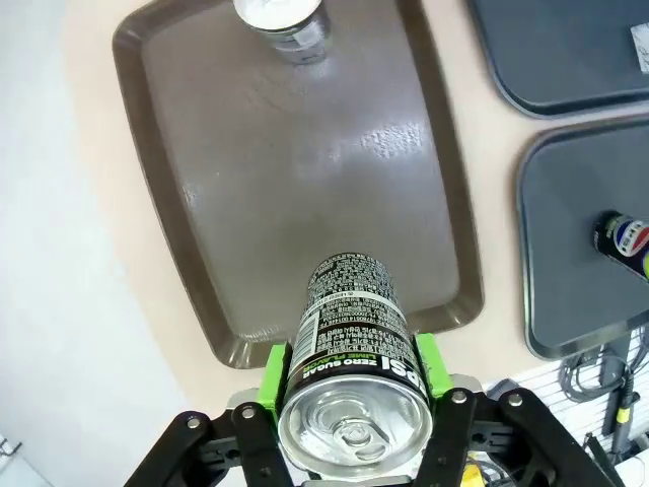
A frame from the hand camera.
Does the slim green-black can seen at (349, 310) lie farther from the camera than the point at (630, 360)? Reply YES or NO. NO
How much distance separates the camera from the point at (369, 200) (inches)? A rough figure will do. Close to 13 in.
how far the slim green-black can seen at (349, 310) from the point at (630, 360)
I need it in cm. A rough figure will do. Roughly 75 cm.
